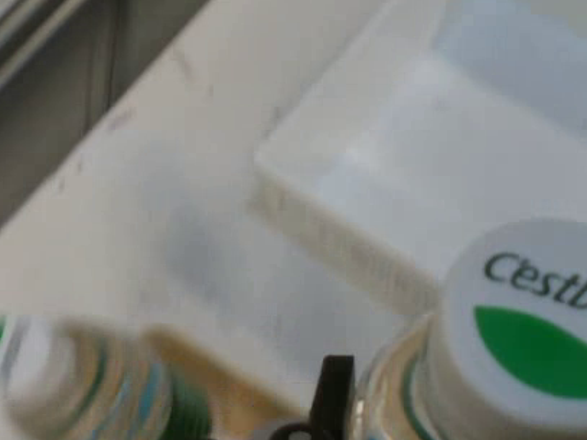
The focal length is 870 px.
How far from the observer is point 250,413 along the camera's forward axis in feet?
1.50

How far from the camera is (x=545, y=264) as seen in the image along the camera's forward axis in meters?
0.13

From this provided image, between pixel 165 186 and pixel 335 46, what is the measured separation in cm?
13.6

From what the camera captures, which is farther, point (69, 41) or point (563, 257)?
point (69, 41)

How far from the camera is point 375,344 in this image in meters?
0.46

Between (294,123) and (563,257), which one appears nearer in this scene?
(563,257)

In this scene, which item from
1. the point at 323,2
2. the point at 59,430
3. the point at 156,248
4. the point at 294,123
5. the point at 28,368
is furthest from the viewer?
the point at 323,2

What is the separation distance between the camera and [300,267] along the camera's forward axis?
19.16 inches

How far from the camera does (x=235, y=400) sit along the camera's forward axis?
1.512 ft

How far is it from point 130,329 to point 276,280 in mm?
87

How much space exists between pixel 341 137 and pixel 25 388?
26.4 centimetres

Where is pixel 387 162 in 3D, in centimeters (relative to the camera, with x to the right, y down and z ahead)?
(5.4, -3.3, 50.2)

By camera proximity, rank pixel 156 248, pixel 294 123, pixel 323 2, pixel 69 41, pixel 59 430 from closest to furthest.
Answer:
pixel 59 430, pixel 294 123, pixel 156 248, pixel 323 2, pixel 69 41

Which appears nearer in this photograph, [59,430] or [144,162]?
[59,430]

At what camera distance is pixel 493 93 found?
0.51m

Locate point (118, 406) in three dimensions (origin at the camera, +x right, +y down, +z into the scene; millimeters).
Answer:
(-66, 71, 332)

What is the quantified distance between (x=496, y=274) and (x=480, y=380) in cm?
1.7

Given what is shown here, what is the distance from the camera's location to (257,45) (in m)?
0.56

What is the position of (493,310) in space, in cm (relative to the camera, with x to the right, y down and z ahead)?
(2.9, 1.3, 12.4)

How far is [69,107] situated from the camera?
848 mm

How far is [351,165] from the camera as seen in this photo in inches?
19.91

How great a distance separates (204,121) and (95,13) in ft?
1.03

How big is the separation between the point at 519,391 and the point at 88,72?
0.77 m
